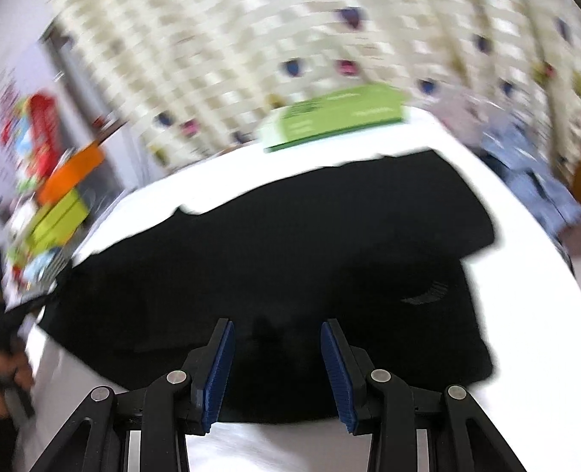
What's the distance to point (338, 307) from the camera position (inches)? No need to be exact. approximately 6 in
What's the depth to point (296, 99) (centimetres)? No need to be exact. approximately 53 cm
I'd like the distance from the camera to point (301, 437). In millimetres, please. approximately 106 mm
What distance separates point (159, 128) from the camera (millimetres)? approximately 525 mm
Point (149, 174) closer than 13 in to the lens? no
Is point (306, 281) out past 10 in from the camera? no
